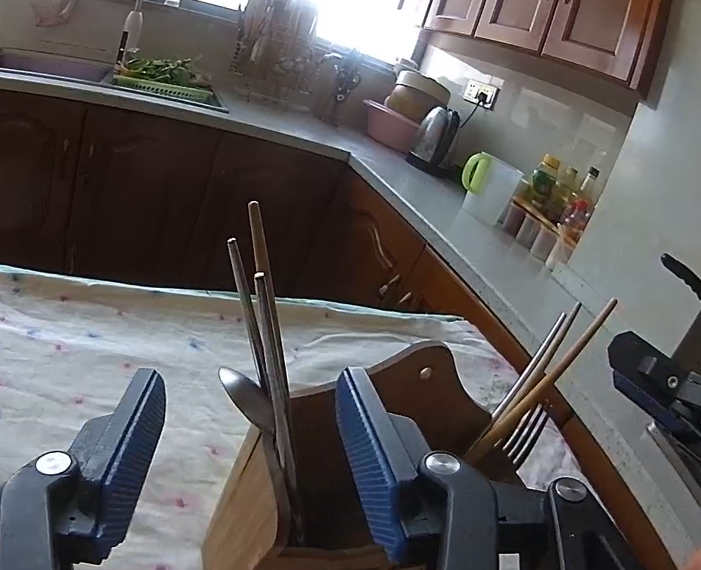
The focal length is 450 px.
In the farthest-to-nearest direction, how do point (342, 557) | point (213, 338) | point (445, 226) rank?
1. point (445, 226)
2. point (213, 338)
3. point (342, 557)

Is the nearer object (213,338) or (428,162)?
(213,338)

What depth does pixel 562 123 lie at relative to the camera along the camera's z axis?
4.071ft

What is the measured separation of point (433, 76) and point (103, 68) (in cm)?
134.0

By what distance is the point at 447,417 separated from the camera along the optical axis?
23.8 centimetres

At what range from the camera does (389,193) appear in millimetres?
1041

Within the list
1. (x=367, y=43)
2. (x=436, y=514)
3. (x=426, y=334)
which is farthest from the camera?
(x=367, y=43)

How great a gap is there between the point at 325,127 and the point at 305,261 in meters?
0.451

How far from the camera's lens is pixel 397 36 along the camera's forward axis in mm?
1805

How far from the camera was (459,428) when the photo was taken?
24.5 centimetres

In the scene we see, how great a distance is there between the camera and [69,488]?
0.061 m

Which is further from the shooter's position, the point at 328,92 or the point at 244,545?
the point at 328,92

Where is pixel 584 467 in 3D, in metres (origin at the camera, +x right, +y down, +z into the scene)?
(0.328, 0.241, 0.521)

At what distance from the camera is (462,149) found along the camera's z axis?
1616 mm

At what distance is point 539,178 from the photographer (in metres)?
1.216

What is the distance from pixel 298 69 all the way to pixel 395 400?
1413 mm

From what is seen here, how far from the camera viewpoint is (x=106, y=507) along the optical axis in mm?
62

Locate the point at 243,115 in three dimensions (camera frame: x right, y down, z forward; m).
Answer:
(-0.279, -0.462, 1.150)

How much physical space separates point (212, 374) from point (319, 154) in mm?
923

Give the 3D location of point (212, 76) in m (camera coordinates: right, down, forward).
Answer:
(-0.449, -0.720, 1.391)

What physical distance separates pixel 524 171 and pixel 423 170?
33.9 cm

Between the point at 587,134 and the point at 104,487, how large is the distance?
140.5cm
